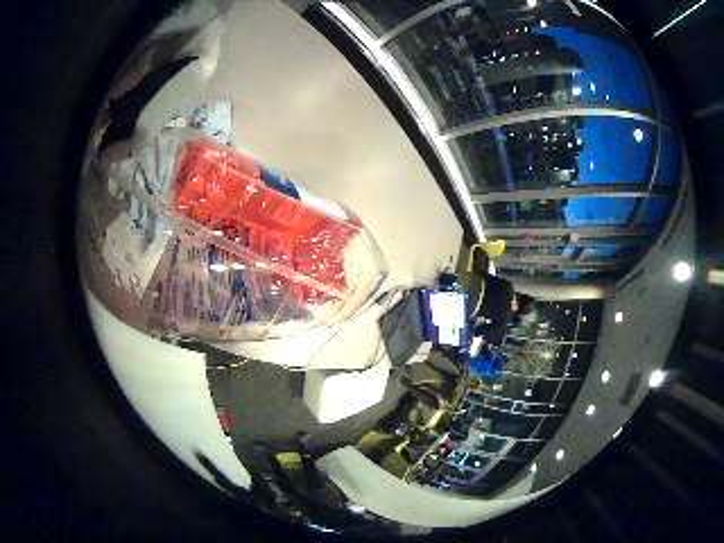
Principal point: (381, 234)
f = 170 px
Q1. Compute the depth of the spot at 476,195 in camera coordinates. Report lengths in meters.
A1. I'd estimate 2.833m.

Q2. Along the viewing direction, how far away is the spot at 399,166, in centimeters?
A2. It's 71.1cm away.

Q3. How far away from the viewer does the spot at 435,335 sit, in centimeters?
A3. Estimated at 77.4cm.

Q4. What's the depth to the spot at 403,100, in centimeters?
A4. The spot at 403,100 sits about 136.9cm away.

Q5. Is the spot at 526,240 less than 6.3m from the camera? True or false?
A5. True.

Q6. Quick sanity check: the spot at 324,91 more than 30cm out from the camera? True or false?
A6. True.

